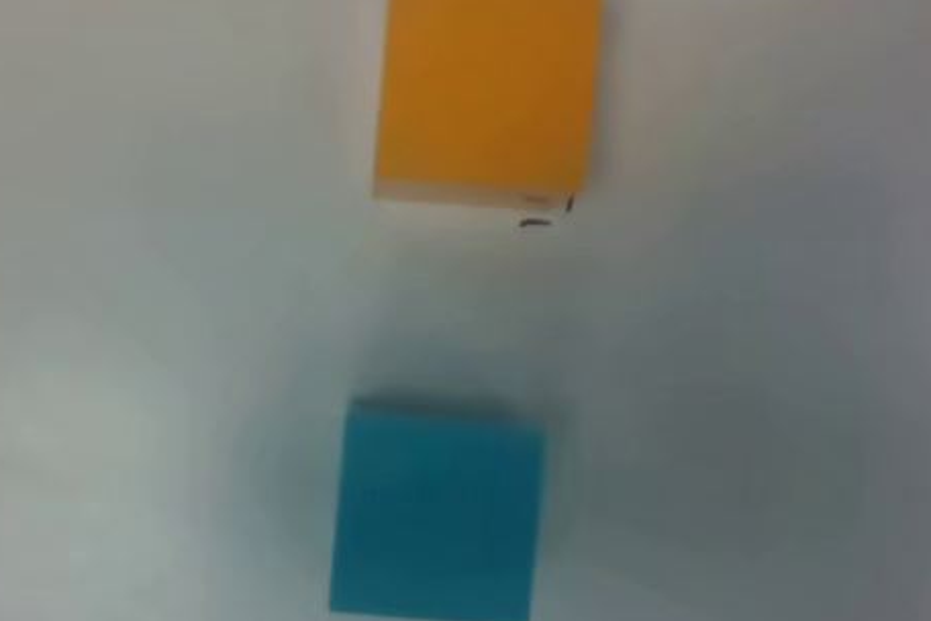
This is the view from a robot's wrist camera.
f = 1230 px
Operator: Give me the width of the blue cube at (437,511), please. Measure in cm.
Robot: 4cm
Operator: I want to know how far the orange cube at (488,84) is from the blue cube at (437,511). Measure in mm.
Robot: 80mm
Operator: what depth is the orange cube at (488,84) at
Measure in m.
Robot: 0.23m
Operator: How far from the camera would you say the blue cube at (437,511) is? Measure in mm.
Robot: 240mm
